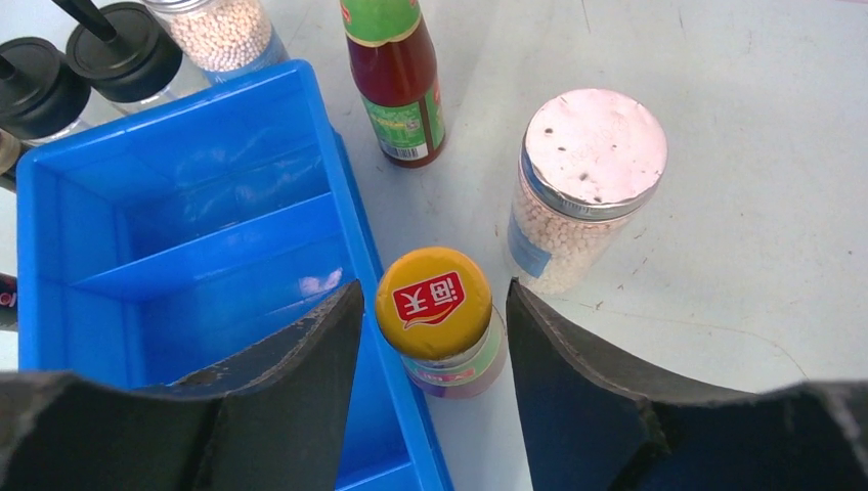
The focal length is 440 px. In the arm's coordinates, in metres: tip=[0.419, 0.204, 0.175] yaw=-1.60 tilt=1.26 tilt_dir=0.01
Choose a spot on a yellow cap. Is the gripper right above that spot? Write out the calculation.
Yellow cap: at (432, 306)
Going straight down, the gripper lands at: (432, 295)
Offset right in the image ≈ 0.003 m
Offset up in the image ≈ -0.010 m
Image right, in the arm's axes = (cos(yaw), sin(yaw)) = (cos(-1.60), sin(-1.60)) = (-0.029, -1.000)
Image up, in the arm's axes = (-sin(yaw), cos(yaw)) = (1.000, -0.029)
Move = offset right * image right + offset up * image up = 0.003 * (-0.029, -1.000) + (-0.010) * (1.000, -0.029) = (-0.010, -0.003) m
Goal = tip + move = (0.419, 0.204) + (-0.010, -0.003) = (0.409, 0.201) m
Distance to move = sqrt((-0.010)^2 + (-0.003)^2) = 0.010 m
Lined up (within 0.02 m)? 0.010 < 0.02, so yes
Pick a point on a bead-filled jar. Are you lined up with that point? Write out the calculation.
Bead-filled jar: at (592, 159)
Going straight down, the gripper lands at: (432, 295)
Offset right in the image ≈ 0.062 m
Offset up in the image ≈ 0.058 m
Image right, in the arm's axes = (cos(yaw), sin(yaw)) = (cos(-1.60), sin(-1.60)) = (-0.029, -1.000)
Image up, in the arm's axes = (-sin(yaw), cos(yaw)) = (1.000, -0.029)
Move = offset right * image right + offset up * image up = 0.062 * (-0.029, -1.000) + 0.058 * (1.000, -0.029) = (0.056, -0.064) m
Goal = tip + move = (0.419, 0.204) + (0.056, -0.064) = (0.475, 0.140) m
Distance to move = sqrt(0.056^2 + (-0.064)^2) = 0.085 m
Lined up (within 0.02 m)? 0.085 >= 0.02, so no
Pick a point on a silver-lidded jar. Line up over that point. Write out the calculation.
Silver-lidded jar: at (221, 30)
Going straight down, the gripper lands at: (432, 295)
Offset right in the image ≈ -0.132 m
Offset up in the image ≈ 0.175 m
Image right, in the arm's axes = (cos(yaw), sin(yaw)) = (cos(-1.60), sin(-1.60)) = (-0.029, -1.000)
Image up, in the arm's axes = (-sin(yaw), cos(yaw)) = (1.000, -0.029)
Move = offset right * image right + offset up * image up = -0.132 * (-0.029, -1.000) + 0.175 * (1.000, -0.029) = (0.179, 0.127) m
Goal = tip + move = (0.419, 0.204) + (0.179, 0.127) = (0.598, 0.331) m
Distance to move = sqrt(0.179^2 + 0.127^2) = 0.219 m
Lined up already (within 0.02 m)? 0.219 >= 0.02, so no
